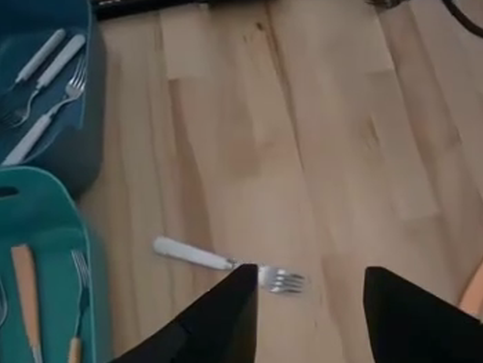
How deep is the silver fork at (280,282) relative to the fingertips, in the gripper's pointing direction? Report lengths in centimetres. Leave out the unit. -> 31.7
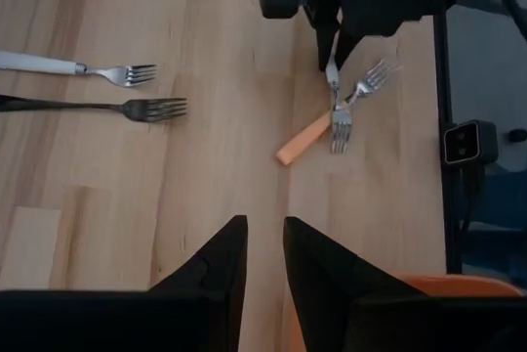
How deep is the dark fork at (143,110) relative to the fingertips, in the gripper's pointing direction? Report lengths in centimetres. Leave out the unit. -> 25.2
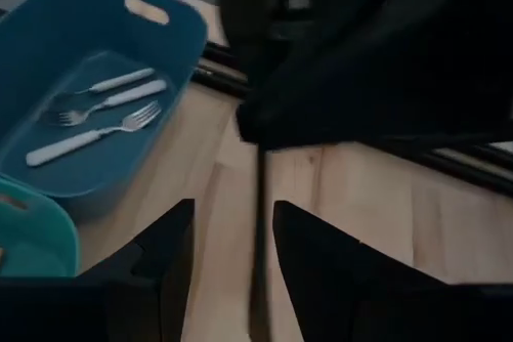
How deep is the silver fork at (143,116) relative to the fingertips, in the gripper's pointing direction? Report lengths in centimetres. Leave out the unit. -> 32.8
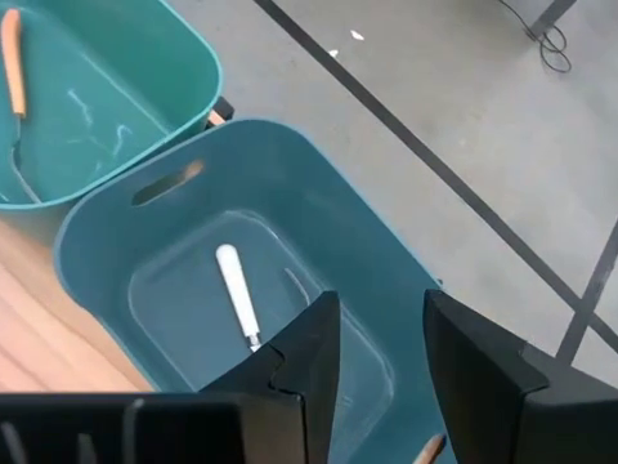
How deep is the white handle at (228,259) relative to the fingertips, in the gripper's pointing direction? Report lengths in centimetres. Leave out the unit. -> 24.1
